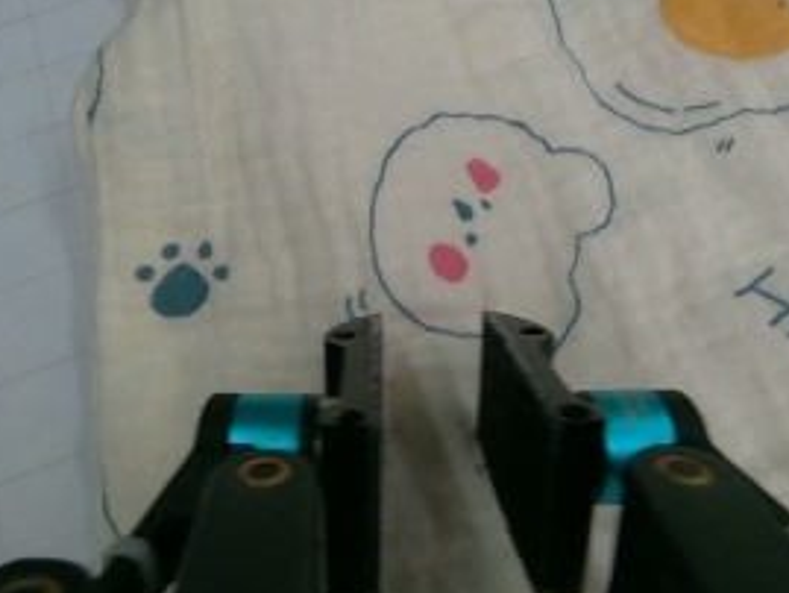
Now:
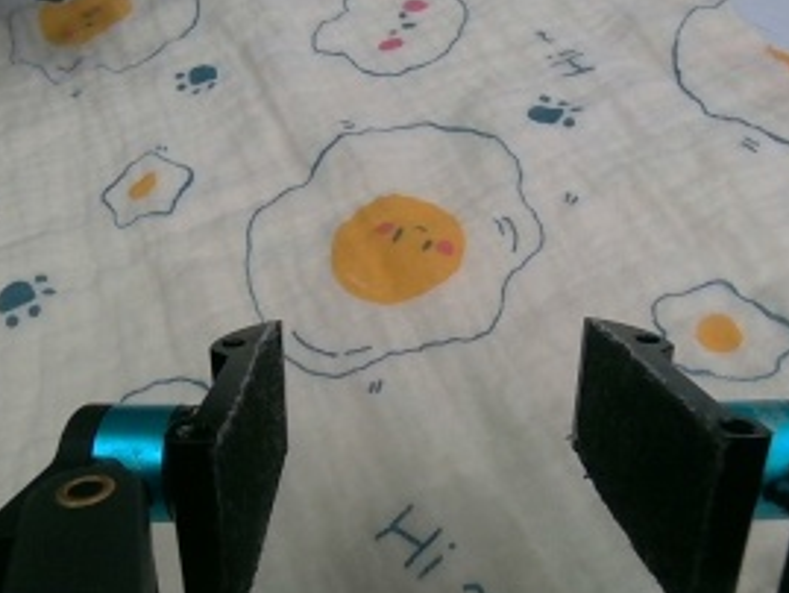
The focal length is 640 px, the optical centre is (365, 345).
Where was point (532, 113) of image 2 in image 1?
out of view
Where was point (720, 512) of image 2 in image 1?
on the gripper
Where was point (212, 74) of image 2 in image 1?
out of view
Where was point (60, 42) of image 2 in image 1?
out of view
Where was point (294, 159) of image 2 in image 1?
out of view
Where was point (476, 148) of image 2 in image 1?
out of view
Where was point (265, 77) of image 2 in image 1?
out of view
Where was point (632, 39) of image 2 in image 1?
out of view
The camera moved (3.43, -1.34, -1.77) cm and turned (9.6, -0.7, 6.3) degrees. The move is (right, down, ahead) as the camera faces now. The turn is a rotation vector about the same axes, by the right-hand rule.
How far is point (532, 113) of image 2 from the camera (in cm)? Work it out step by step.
Match in image 1: out of view, so can't triangulate
Depth ~ 18.8 cm
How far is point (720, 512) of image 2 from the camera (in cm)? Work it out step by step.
Match in image 1: it moves with the camera, so can't triangulate
Depth ~ 6.5 cm
